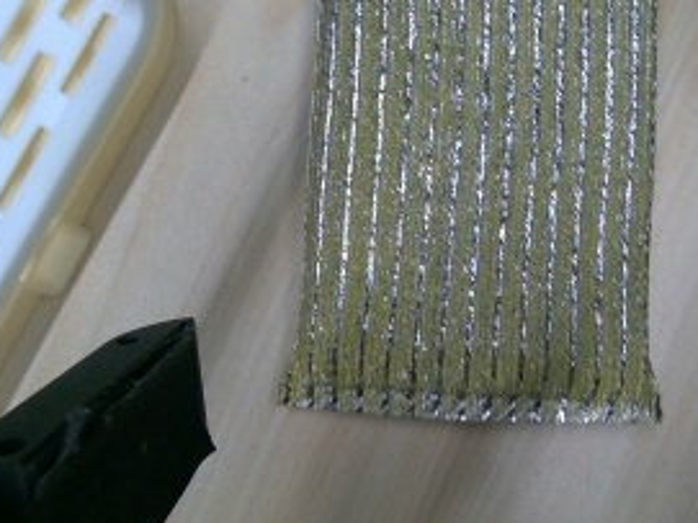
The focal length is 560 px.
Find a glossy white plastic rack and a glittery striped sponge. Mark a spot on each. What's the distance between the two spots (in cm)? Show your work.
Glossy white plastic rack: at (21, 78), depth ≈ 13.5 cm
Glittery striped sponge: at (475, 302), depth ≈ 14.6 cm
Gap across the image ≈ 12.4 cm
Depth gap = 14.6 - 13.5 = 1.1 cm
Straight-line distance = √(gap across the image² + depth gap²) = √(12.4² + 1.1²) = 12.4 cm
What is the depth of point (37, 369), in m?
0.142
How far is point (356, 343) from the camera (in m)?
0.146
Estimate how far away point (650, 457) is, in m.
0.148
